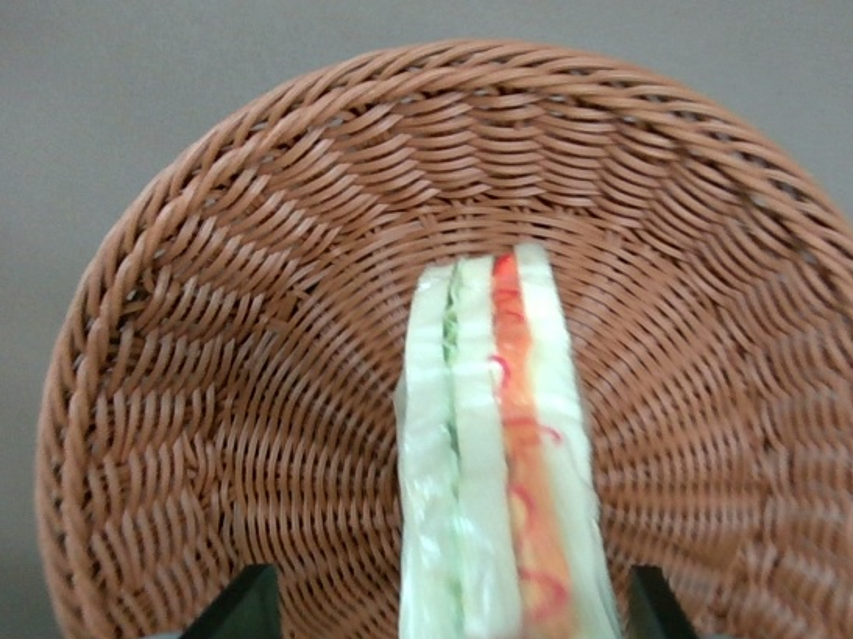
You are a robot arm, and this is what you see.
* **fingertips → the sandwich:** 3.4 centimeters
